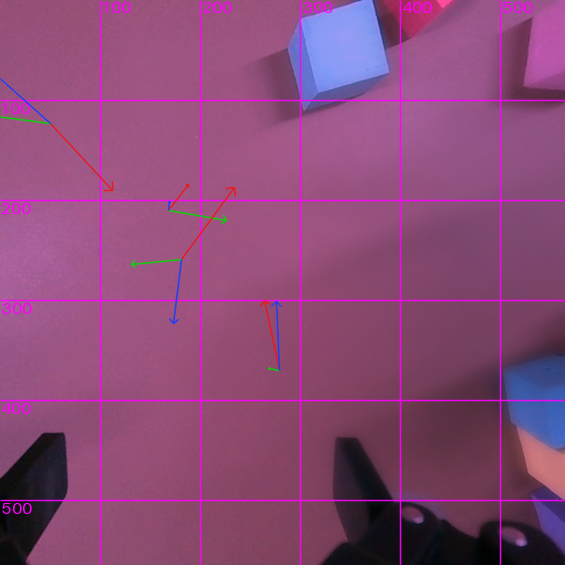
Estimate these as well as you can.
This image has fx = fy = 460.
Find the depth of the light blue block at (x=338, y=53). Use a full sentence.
Measured from the camera, the light blue block at (x=338, y=53) is 364 mm away.

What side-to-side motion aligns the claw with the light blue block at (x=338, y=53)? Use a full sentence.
Compared with the fingertips, the light blue block at (x=338, y=53) sits off to the side by 97 mm to the right.

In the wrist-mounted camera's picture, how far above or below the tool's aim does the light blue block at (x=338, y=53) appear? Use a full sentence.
In the eye-in-hand camera, the up/down gap between the gripper's aim and the light blue block at (x=338, y=53) is 232 mm up.

